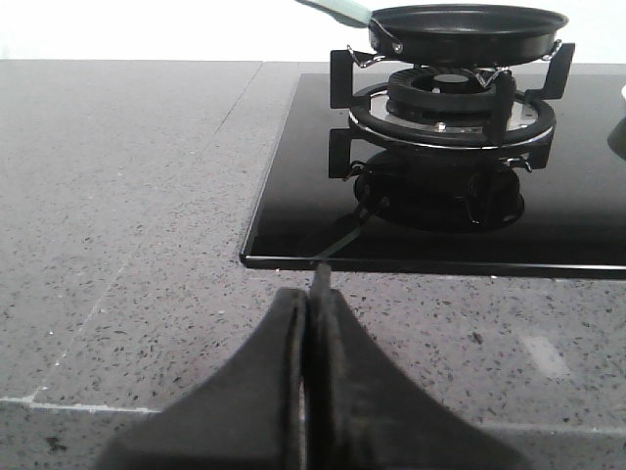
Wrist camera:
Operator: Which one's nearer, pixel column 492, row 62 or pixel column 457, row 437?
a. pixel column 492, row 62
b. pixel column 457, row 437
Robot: b
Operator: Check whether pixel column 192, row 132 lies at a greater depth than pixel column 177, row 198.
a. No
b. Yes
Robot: b
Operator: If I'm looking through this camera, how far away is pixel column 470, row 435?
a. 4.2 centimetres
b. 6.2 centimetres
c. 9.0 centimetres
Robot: b
